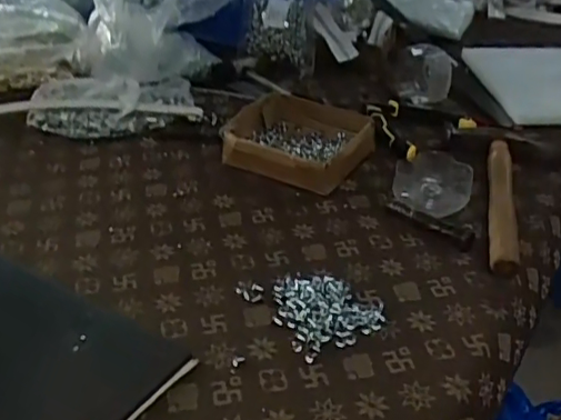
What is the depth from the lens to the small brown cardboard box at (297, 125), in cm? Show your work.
Edges: (231, 118), (362, 160)
Actual size across the view ≈ 15.3 cm
Apparent size = √((362 − 231)² + (160 − 118)²) = 138 px
Focal length ≈ 620 px
Depth = focal length × actual size / apparent size = 620 × 15.3 / 138 = 68.7 cm
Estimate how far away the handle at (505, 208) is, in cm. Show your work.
Edges: (501, 140), (504, 276)
Actual size across the view ≈ 13.6 cm
Apparent size = √((504 − 501)² + (276 − 140)²) = 136 px
Depth = focal length × actual size / apparent size = 620 × 13.6 / 136 = 62.0 cm
